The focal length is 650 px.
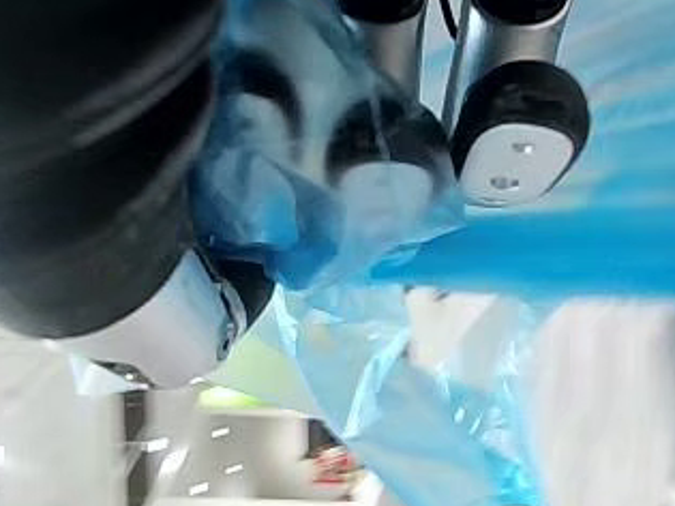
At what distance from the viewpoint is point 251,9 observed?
83 mm

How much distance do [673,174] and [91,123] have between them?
0.597 ft

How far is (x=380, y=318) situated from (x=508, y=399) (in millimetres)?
63

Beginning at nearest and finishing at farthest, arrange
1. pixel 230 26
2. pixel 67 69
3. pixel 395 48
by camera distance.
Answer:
pixel 67 69 < pixel 230 26 < pixel 395 48

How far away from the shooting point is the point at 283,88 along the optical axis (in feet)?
0.309

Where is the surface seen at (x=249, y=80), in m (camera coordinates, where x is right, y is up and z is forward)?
(-0.013, 0.025, 0.091)

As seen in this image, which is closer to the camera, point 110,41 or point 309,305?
point 110,41

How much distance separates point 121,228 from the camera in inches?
2.55

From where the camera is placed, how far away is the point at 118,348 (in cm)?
9.1

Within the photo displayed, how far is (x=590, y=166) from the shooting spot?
205 millimetres

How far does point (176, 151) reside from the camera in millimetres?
65

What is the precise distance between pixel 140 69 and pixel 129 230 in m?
0.020

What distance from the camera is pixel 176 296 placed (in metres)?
0.089

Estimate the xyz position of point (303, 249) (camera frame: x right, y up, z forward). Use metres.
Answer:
(-0.006, 0.001, 0.120)

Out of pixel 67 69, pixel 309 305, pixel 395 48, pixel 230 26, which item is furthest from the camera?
pixel 309 305

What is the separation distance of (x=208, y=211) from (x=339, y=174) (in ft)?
0.075

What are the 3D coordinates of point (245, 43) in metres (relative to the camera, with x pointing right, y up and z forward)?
(-0.013, 0.029, 0.087)

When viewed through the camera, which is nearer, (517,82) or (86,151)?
(86,151)

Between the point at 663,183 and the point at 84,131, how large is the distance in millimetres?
177

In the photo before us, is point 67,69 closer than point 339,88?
Yes

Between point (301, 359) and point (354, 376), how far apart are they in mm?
16

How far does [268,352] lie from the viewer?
0.149m

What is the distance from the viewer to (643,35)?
248 mm
